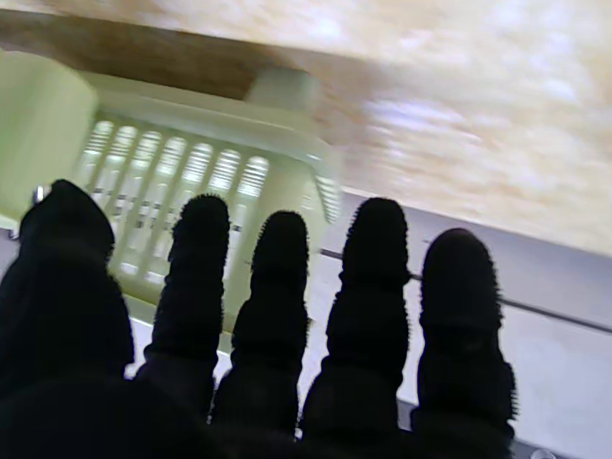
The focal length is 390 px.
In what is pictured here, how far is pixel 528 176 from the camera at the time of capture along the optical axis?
0.350m

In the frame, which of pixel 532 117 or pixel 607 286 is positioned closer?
pixel 532 117

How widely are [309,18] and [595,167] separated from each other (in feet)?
0.757

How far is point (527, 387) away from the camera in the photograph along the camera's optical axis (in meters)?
0.538

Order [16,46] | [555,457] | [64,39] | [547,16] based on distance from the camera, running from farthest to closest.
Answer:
[555,457], [16,46], [64,39], [547,16]

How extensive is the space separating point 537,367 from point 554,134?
390 millimetres

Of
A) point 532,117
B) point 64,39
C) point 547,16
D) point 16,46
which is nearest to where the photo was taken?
point 547,16

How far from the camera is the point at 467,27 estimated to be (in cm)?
19.8

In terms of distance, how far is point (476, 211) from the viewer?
19.40 inches

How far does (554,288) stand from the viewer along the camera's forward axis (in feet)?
1.820

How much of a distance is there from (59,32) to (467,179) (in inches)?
15.46

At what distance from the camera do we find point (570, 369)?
0.538 metres

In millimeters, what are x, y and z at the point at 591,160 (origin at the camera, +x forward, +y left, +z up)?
(293, -197, 48)

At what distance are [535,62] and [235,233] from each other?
0.186 metres

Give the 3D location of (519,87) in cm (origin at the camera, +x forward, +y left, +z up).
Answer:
(23.3, -11.8, 7.9)

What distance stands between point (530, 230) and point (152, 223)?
456 mm

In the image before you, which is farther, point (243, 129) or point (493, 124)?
point (493, 124)

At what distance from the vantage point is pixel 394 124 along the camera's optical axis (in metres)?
0.324

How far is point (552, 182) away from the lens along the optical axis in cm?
34.9

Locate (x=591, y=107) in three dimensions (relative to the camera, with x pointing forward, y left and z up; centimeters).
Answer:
(23.4, -15.7, 6.7)

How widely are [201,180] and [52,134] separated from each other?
9.5cm

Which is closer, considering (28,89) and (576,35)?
(576,35)

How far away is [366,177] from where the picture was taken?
0.488m
